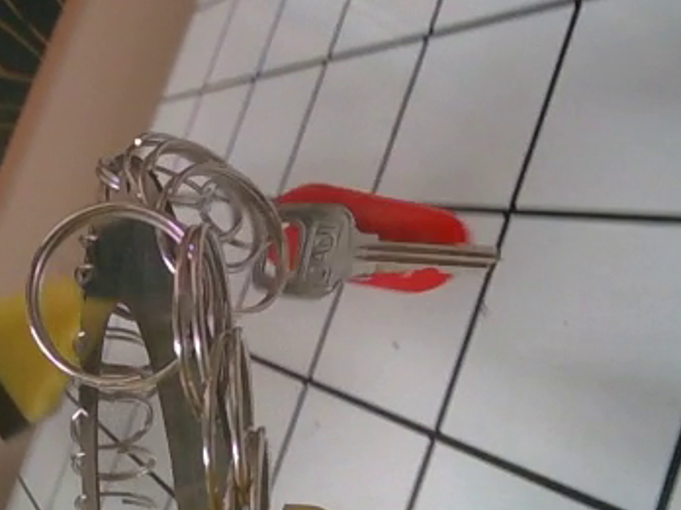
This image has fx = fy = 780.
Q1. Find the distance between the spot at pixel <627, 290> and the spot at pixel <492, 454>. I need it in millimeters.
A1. 79 mm

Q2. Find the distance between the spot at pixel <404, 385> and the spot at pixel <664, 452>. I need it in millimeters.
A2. 123 mm

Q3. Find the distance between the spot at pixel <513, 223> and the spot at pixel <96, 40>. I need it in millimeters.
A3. 611 mm

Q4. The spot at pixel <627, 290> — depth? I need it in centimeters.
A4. 28.6 cm

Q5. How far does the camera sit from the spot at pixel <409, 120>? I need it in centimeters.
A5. 42.4 cm

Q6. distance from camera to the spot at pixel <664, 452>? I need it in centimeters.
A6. 25.5 cm

